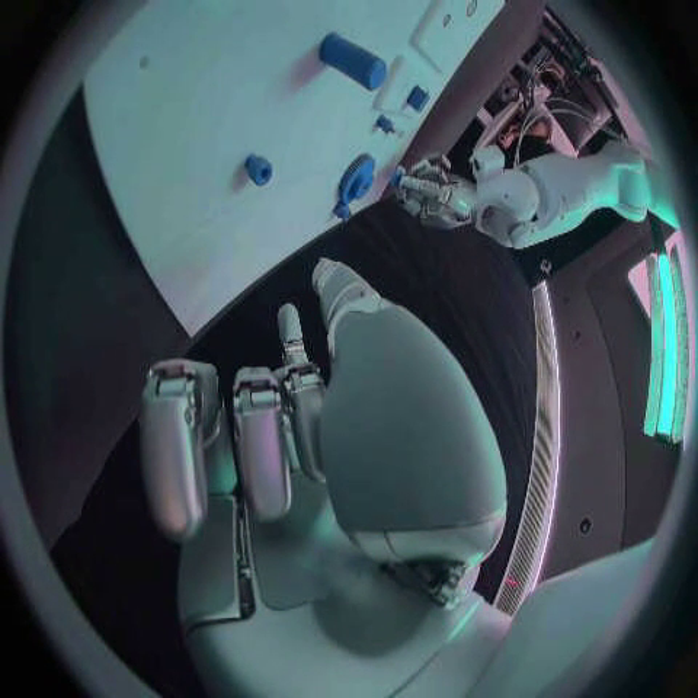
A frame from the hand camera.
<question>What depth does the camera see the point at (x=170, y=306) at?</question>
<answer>12.2cm</answer>
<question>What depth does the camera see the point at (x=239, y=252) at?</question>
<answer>15.8cm</answer>
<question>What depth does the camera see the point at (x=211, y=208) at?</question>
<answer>9.6cm</answer>
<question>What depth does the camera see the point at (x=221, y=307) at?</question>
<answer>19.5cm</answer>
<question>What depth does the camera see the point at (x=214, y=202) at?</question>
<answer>9.5cm</answer>
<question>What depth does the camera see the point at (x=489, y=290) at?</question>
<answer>117.9cm</answer>
